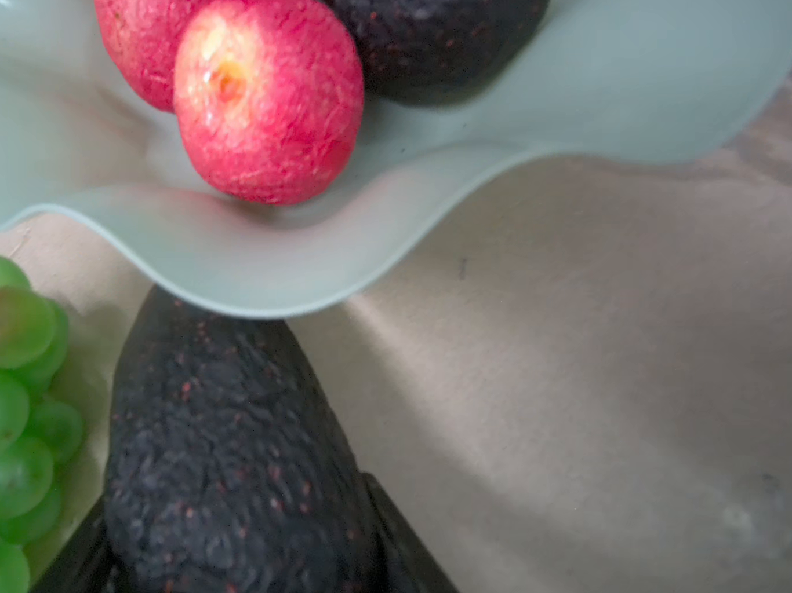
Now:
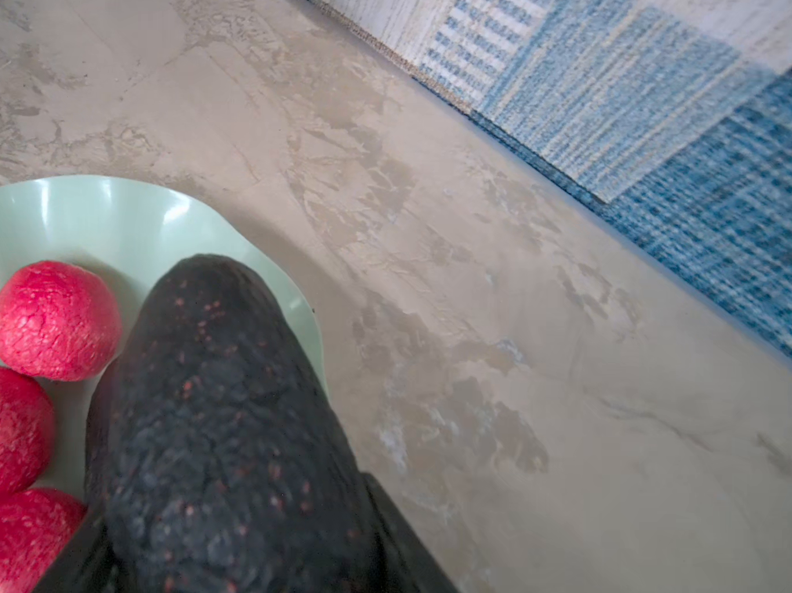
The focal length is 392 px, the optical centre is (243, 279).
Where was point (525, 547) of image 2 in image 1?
out of view
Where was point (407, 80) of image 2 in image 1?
out of view
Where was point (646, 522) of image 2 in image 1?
out of view
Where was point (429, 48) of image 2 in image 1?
out of view
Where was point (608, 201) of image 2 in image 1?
out of view
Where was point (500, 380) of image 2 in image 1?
out of view
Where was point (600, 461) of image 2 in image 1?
out of view
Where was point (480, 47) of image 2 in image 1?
out of view
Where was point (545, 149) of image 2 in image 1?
out of view
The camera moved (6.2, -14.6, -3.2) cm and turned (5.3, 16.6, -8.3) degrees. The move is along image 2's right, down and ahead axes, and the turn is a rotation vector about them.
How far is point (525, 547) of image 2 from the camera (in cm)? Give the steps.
Match in image 1: out of view, so can't triangulate
Depth ≈ 20.3 cm
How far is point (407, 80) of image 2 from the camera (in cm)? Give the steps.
Match in image 1: out of view, so can't triangulate
Depth ≈ 36.5 cm
